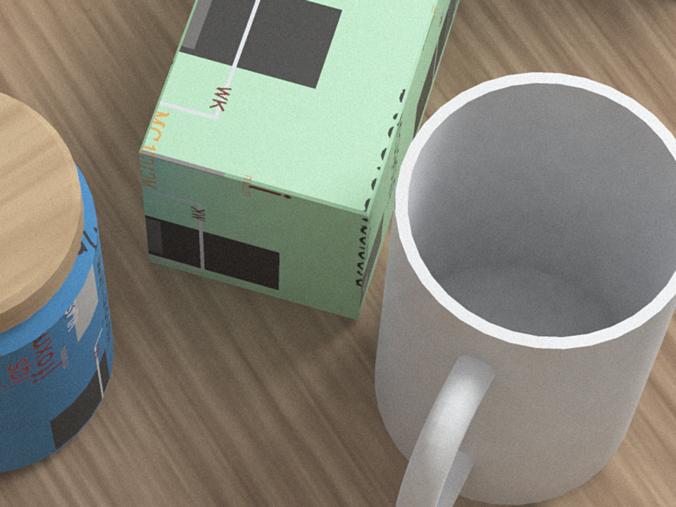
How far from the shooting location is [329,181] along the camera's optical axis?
645 millimetres

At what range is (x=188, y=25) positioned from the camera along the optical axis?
26.15 inches

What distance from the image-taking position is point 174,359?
699 millimetres

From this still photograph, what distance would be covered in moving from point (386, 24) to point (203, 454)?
0.13 metres

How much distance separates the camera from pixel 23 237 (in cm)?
59.8

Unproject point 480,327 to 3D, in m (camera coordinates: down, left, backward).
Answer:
(0.018, -0.034, -0.582)

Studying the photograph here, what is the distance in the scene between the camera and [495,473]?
2.171 ft

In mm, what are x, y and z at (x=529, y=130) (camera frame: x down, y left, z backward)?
(-32, -50, -634)

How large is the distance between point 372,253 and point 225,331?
0.05 meters

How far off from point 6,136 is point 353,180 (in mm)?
95

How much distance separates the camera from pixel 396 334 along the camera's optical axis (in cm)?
63.3

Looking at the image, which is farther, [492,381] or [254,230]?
[254,230]

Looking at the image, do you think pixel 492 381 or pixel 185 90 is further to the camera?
pixel 185 90

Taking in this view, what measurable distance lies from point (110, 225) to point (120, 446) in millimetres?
69

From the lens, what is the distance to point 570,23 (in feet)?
2.46

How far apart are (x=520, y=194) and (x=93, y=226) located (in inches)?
4.83

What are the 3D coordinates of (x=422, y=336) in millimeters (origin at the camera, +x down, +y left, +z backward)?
(21, -21, -611)

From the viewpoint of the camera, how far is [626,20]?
0.75 meters

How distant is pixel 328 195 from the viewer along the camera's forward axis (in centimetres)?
64.4

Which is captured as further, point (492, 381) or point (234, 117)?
point (234, 117)

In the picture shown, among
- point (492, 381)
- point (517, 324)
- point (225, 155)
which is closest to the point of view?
point (492, 381)

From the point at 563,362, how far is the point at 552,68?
177 mm

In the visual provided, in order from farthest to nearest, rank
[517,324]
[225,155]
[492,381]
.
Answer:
[517,324] → [225,155] → [492,381]
